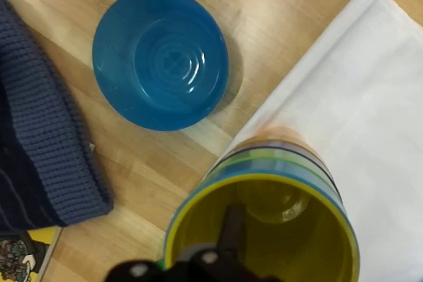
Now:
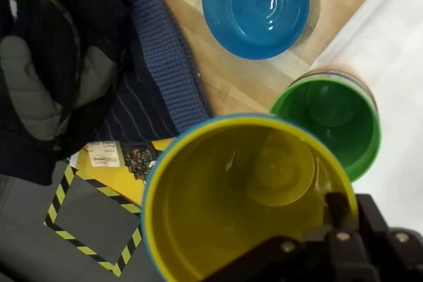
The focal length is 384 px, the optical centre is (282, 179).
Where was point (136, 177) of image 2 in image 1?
[4, 277]
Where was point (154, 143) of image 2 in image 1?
[30, 232]
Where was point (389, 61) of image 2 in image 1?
[323, 134]
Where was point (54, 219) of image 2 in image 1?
out of view
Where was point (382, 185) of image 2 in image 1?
hidden
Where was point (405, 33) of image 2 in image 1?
[340, 103]
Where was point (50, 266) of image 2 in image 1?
out of view
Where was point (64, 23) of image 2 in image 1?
out of view
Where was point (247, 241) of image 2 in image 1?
out of view
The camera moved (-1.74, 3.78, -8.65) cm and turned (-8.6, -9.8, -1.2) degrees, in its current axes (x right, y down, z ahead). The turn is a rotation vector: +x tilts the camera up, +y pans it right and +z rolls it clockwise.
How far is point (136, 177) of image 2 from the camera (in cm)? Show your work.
In image 1: (4, 277)
Lens distortion: small
Corrected for the turn = (4, 277) rotated by (8.6, 9.8, 1.2) degrees = (98, 206)
Shift in x = 98 - 136 = -38 px
Pixels from centre = 98 - 282 = -184 px
Depth = (focal length * move right - pixels from centre * move ahead) / shift = (384 * (-1.74) - (-184) * (-8.65)) / (-38) = (-668.16 - 1591.6) / (-38) = -2259.76 / (-38) = 59.5 cm
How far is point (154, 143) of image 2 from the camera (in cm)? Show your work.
In image 1: (30, 232)
Lens distortion: small
Corrected for the turn = (30, 232) rotated by (8.6, 9.8, 1.2) degrees = (116, 168)
Shift in x = 116 - 154 = -38 px
Pixels from centre = 116 - 282 = -166 px
Depth = (focal length * move right - pixels from centre * move ahead) / shift = (384 * (-1.74) - (-166) * (-8.65)) / (-38) = (-668.16 - 1435.9) / (-38) = -2104.06 / (-38) = 55.4 cm
